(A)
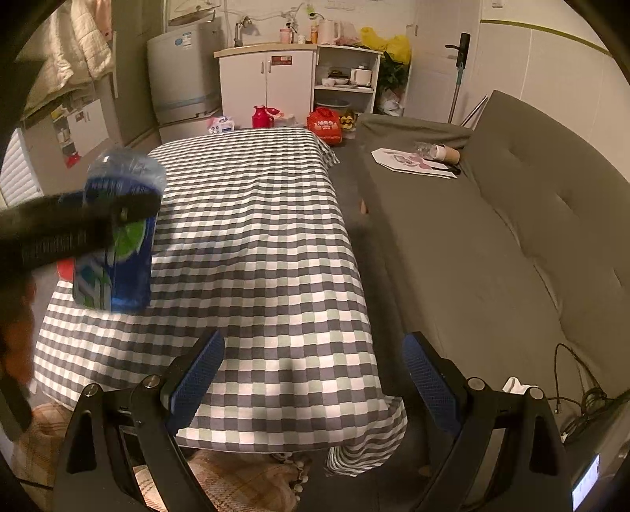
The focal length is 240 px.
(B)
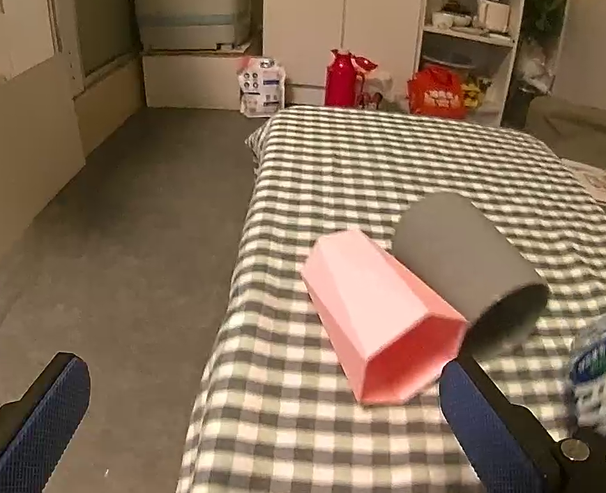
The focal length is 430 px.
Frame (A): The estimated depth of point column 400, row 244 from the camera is 23.2 inches.
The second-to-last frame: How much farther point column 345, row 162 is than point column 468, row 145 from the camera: 26.2 inches.
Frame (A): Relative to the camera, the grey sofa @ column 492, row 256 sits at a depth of 21.9 inches.
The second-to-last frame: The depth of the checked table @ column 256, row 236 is 9.9 inches.
